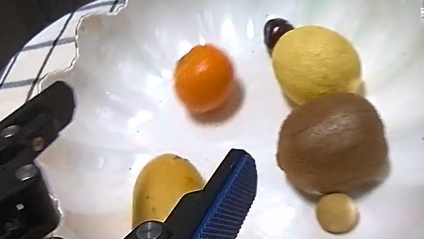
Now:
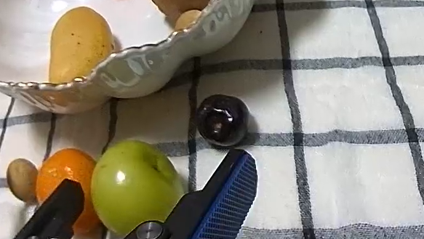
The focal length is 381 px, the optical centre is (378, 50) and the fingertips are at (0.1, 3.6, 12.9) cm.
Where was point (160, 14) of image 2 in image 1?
[291, 189]
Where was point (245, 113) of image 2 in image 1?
out of view
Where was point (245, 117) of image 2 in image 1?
out of view
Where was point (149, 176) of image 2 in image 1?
out of view
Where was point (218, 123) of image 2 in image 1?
out of view
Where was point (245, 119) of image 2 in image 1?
out of view
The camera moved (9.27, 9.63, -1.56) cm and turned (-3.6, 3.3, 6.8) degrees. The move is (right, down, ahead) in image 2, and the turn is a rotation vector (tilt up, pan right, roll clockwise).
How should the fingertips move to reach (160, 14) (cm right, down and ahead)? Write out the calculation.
Same point in image 1: (291, 189)
Lens distortion: too large to triangulate
Depth ≈ 24.7 cm
Right of the camera ≈ -16.1 cm
Down from the camera ≈ -2.7 cm
From the fingertips = (right, down, depth) - fingertips = (-16.1, -2.7, 24.7) - (0.1, 3.6, 12.9) = (-16.2, -6.3, 11.8) cm
Would the fingertips close on that exact spot? no
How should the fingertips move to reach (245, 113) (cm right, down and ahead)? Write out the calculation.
Same point in image 1: out of view, so can't triangulate
Depth ≈ 18.6 cm
Right of the camera ≈ -6.8 cm
Down from the camera ≈ 3.2 cm
From the fingertips = (right, down, depth) - fingertips = (-6.8, 3.2, 18.6) - (0.1, 3.6, 12.9) = (-6.9, -0.4, 5.7) cm
Would the fingertips close on that exact spot? no
